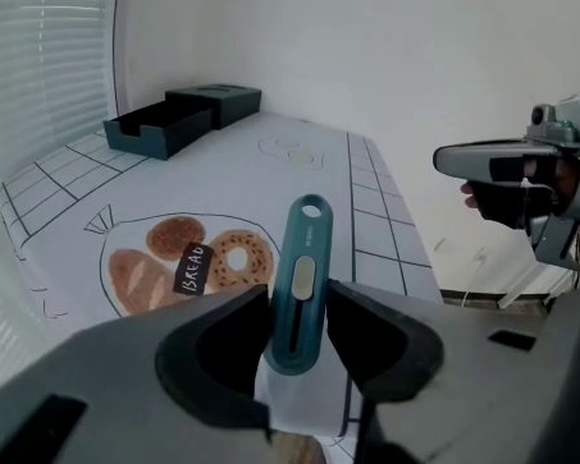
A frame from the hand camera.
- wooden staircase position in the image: not in this picture
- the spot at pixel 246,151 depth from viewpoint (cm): 30
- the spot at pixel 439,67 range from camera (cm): 32
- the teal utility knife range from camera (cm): 10
